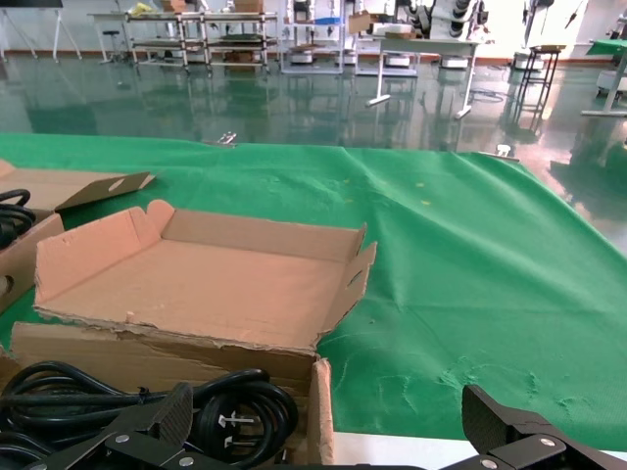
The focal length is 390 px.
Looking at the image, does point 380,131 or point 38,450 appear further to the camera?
point 380,131

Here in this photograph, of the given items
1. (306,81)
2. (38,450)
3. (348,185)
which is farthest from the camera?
(306,81)

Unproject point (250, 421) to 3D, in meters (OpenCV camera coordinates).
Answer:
(-0.037, 0.106, 0.219)

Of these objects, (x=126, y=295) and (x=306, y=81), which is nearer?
(x=126, y=295)

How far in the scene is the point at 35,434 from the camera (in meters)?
0.23

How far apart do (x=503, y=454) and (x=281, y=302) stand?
0.830ft

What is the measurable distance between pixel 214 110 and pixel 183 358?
3.45 m

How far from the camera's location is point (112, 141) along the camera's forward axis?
0.75 meters

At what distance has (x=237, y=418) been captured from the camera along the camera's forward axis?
218 millimetres

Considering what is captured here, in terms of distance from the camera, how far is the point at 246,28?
4469 millimetres

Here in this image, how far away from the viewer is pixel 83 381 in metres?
0.26

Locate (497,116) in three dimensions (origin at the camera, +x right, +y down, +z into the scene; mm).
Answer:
(1562, -1040, 3278)

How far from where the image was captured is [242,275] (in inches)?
14.83

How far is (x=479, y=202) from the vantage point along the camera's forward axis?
0.52m

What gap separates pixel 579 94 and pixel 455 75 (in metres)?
1.25

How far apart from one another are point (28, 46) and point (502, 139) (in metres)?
5.67

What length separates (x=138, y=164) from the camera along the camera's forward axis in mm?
650

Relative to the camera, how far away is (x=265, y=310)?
0.32 metres

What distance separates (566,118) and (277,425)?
384.8 centimetres

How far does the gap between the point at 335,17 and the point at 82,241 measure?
4617 millimetres

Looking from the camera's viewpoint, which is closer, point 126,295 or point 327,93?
point 126,295

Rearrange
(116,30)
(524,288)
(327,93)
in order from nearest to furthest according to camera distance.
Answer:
1. (524,288)
2. (327,93)
3. (116,30)

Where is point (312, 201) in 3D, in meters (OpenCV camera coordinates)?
(-0.005, -0.049, 0.533)
